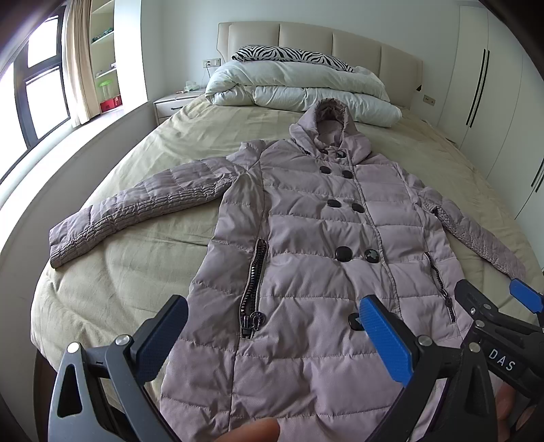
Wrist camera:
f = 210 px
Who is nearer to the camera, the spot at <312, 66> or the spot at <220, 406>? The spot at <220, 406>.
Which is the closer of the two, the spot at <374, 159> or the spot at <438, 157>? The spot at <374, 159>.
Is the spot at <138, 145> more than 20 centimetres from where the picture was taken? Yes.
